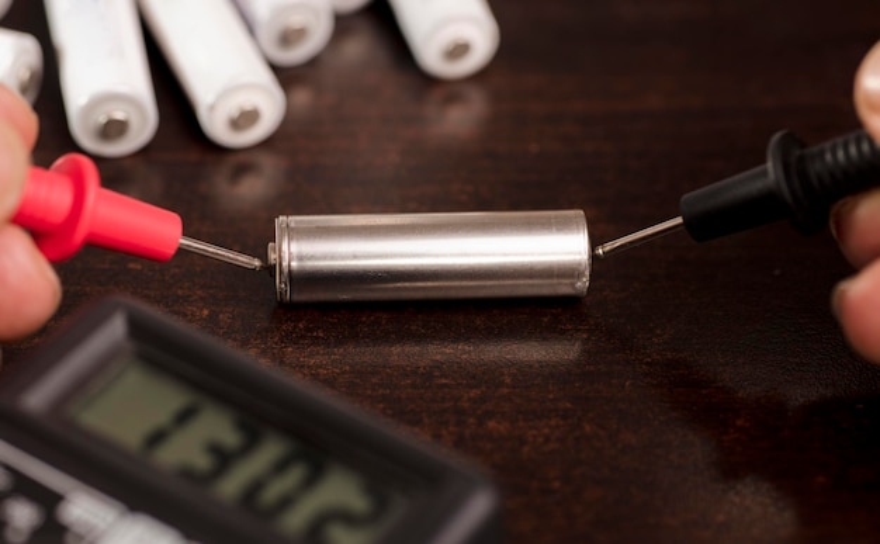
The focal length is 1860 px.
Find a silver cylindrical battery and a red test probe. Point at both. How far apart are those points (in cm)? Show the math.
Silver cylindrical battery: at (429, 255), depth ≈ 29.2 cm
Red test probe: at (103, 218), depth ≈ 27.5 cm
Gap across the image ≈ 4.8 cm
Depth gap = 29.2 − 27.5 = 1.7 cm
Distance = √(gap across the image² + depth gap²) = √(4.8² + 1.7²) = 5.1 cm
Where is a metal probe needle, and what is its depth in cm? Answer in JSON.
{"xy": [638, 238], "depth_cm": 30.5}
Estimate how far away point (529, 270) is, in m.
0.293
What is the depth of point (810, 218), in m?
0.279
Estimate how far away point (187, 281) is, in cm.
30.2
